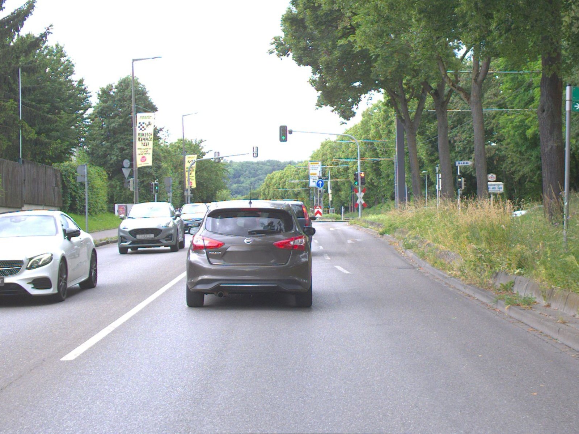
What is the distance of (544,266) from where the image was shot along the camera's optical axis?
18.1 m

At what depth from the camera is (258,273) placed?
16413 mm

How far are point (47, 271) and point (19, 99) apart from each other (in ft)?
141

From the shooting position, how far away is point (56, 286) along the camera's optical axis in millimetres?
19233

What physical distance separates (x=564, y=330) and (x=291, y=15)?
32.4m

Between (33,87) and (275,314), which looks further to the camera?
(33,87)

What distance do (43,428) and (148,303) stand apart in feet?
33.4

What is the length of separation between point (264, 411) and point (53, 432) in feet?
5.16

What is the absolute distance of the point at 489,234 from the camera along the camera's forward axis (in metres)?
23.8

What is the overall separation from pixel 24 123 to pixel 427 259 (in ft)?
109

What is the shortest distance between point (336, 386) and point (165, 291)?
10.8 metres

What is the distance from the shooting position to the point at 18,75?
2408 inches

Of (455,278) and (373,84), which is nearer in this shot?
(455,278)

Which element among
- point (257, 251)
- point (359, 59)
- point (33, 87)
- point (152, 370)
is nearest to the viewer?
point (152, 370)

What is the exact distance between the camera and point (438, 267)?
27051mm

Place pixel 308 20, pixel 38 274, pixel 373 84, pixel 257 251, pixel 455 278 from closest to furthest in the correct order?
pixel 257 251 → pixel 38 274 → pixel 455 278 → pixel 308 20 → pixel 373 84

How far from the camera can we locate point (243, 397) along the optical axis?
9.58 metres

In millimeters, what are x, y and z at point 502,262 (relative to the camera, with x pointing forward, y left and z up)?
(20490, -3528, -747)

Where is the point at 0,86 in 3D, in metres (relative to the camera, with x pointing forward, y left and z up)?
(61.12, 14.26, 6.37)

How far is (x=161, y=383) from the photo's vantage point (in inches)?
405

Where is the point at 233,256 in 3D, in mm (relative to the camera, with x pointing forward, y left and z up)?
(16517, 747, -518)

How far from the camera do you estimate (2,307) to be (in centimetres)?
1879

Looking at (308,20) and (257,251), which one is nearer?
(257,251)
